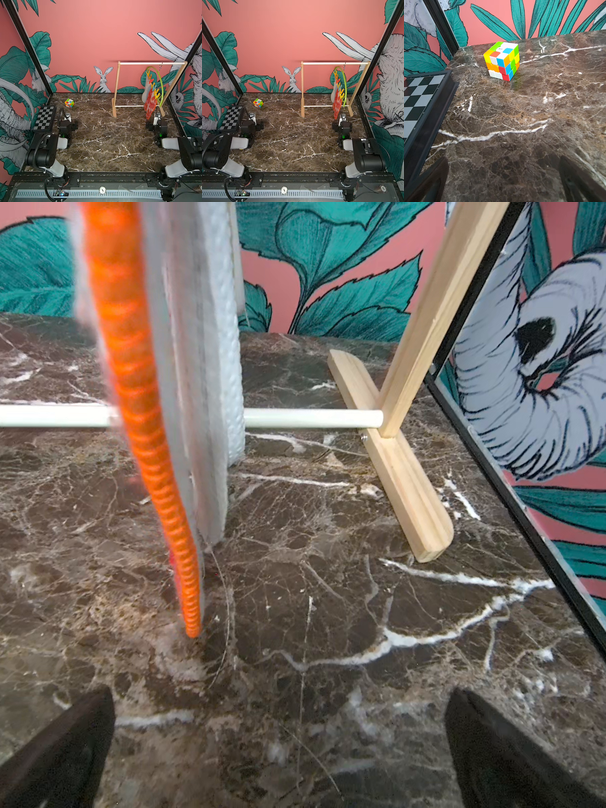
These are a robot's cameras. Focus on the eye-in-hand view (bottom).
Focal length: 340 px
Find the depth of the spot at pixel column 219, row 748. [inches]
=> Somewhere near 5.6in.
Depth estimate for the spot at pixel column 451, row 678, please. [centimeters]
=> Looks like 18.3cm.
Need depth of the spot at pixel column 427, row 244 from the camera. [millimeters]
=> Maybe 387mm.
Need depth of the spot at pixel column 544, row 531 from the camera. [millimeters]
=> Depth: 335mm.
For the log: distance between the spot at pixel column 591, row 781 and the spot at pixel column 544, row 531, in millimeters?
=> roughly 213mm
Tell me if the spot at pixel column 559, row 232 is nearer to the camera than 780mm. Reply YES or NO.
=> YES
